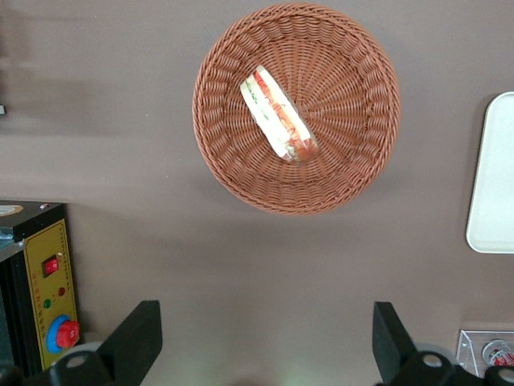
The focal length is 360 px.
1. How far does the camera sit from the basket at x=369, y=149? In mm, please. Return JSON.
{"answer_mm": 545}
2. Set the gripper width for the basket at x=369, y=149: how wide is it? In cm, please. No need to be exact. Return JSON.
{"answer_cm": 29}
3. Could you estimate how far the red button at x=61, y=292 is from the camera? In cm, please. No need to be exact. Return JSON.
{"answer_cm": 59}
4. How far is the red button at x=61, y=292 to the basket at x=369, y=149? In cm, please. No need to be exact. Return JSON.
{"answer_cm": 54}
